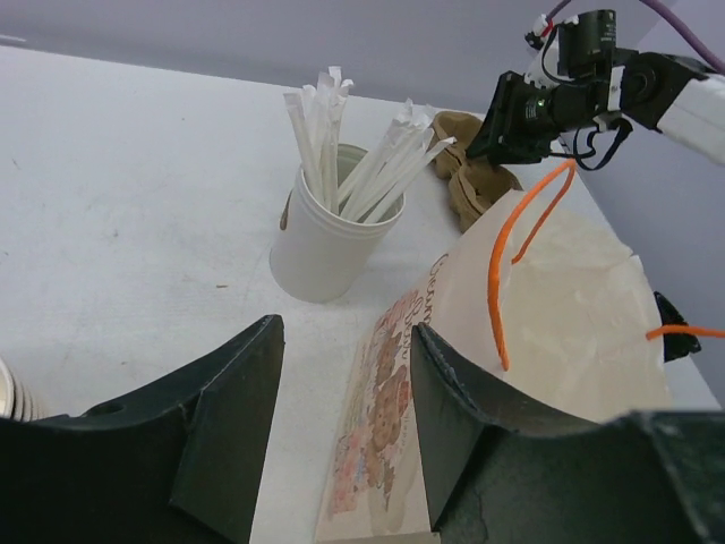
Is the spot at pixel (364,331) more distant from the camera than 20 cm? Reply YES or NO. YES
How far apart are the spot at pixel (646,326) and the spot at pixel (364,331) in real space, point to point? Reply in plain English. It comes to 29.7 cm.
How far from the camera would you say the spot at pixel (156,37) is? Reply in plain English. Estimated at 62.0 cm.
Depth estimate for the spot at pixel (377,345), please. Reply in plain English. The depth is 42.2 cm.
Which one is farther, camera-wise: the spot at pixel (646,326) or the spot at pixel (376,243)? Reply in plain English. The spot at pixel (376,243) sits farther back.
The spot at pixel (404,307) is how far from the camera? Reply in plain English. Close to 39.2 cm.
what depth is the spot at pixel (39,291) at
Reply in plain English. 41.8 cm or so.
